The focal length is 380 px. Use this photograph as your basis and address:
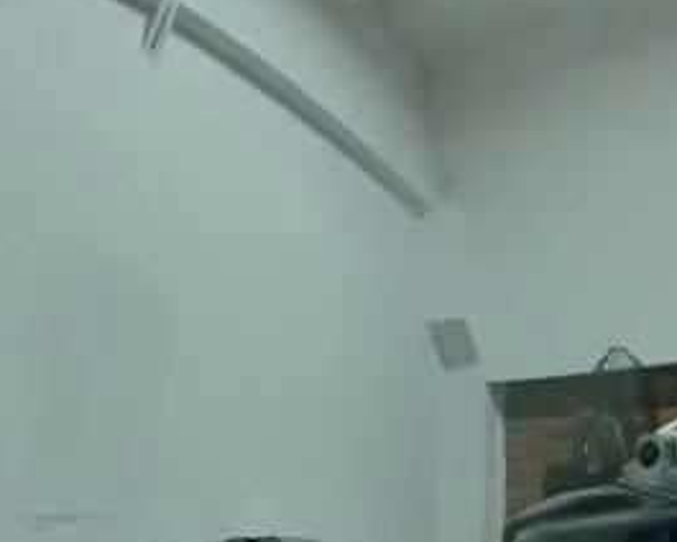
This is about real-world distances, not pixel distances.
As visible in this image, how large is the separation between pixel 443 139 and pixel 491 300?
2.924 feet

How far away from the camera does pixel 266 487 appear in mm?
707

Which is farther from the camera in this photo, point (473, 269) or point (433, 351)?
point (473, 269)

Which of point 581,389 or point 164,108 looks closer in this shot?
point 164,108

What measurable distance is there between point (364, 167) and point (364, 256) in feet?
1.210

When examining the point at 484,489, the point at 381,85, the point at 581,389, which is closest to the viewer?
the point at 484,489

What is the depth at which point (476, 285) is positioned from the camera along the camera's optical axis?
5.370ft

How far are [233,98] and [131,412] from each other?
2.637 ft

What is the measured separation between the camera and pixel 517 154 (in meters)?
1.764

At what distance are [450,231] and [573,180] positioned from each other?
0.557 meters

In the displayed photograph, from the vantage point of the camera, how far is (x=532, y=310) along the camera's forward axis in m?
1.482

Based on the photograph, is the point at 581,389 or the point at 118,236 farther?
the point at 581,389

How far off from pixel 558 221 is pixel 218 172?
1358 millimetres

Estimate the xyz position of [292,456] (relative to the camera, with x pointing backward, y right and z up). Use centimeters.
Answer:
(-78.9, -9.0, -41.0)

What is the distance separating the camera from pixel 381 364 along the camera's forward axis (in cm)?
118.5

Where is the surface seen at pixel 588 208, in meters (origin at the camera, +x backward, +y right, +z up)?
(-1.513, 1.001, 0.275)

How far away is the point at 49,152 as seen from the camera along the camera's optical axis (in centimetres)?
53.4

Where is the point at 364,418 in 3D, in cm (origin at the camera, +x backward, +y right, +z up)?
(-104.5, 8.3, -40.8)

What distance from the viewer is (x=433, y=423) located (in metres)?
1.387

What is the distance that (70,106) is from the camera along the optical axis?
585 millimetres

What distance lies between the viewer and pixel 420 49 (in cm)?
211.0

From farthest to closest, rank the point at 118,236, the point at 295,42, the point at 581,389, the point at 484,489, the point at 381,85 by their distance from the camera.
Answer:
the point at 381,85 → the point at 581,389 → the point at 484,489 → the point at 295,42 → the point at 118,236

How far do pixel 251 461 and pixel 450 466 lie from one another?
39.04 inches
